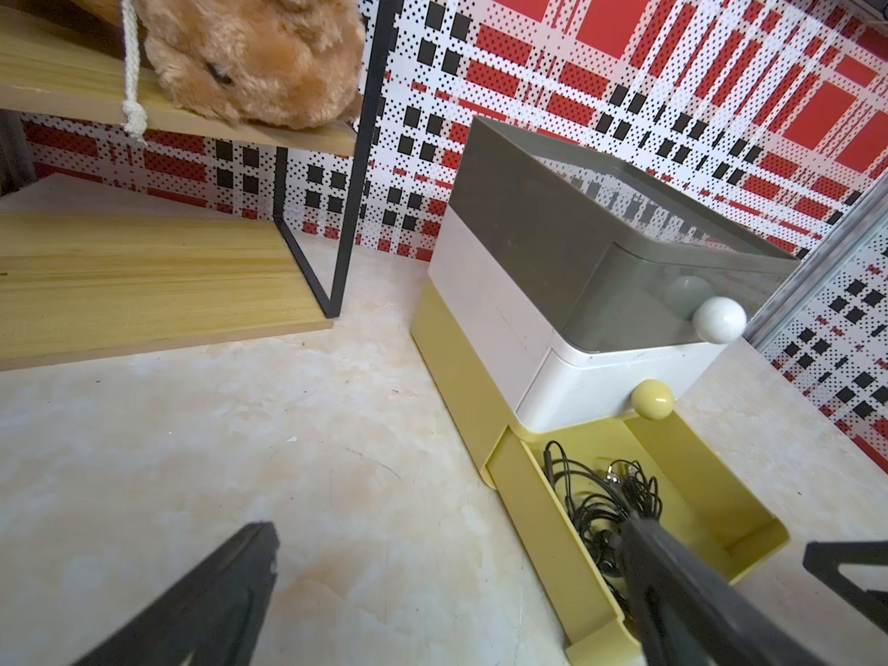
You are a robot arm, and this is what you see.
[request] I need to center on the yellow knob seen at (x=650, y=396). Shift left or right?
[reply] right
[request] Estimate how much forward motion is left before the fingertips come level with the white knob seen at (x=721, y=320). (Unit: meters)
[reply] Close to 0.149 metres.
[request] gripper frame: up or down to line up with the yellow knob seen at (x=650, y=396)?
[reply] Move the gripper down.
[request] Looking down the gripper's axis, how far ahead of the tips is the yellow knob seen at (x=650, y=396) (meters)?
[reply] 0.162 metres in the pointing direction.
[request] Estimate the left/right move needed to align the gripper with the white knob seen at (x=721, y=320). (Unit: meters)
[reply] From here, 0.172 metres to the right.
